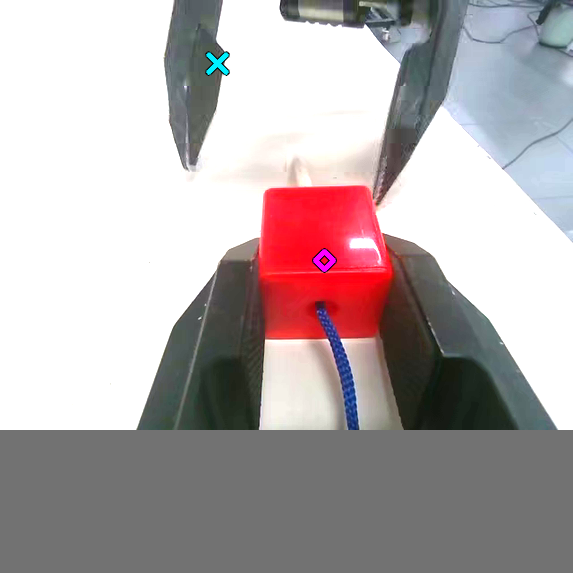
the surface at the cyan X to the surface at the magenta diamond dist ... 0.099 m
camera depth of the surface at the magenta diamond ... 0.078 m
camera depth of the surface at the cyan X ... 0.138 m
